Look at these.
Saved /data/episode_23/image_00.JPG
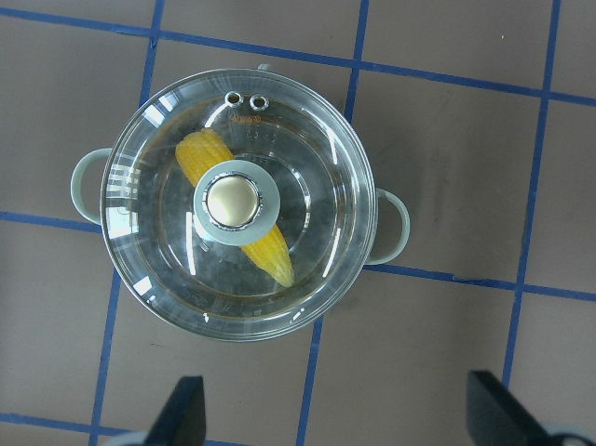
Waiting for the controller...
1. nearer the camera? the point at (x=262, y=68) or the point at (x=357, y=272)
The point at (x=357, y=272)
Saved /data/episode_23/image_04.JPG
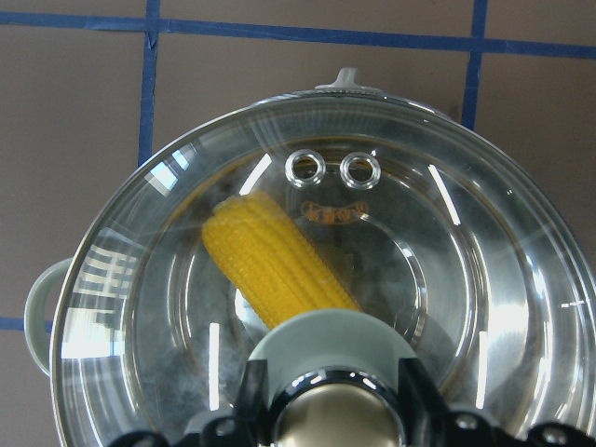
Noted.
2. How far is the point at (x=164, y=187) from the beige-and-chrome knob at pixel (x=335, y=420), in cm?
About 12.9 centimeters
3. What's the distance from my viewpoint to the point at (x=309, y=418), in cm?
About 13.2 centimeters
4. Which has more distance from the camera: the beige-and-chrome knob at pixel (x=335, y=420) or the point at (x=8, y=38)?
The point at (x=8, y=38)
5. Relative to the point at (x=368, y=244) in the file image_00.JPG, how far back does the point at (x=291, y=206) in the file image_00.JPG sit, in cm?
About 6.1 centimeters
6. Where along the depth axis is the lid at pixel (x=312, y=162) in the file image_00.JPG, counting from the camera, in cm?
About 42.5 centimeters
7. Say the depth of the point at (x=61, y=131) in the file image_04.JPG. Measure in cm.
About 33.0 centimeters
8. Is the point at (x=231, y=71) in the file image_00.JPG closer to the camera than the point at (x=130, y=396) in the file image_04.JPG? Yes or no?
No
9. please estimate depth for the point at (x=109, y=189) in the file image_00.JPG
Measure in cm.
About 37.8 centimeters
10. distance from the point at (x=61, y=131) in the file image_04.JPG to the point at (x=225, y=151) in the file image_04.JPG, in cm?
About 19.7 centimeters
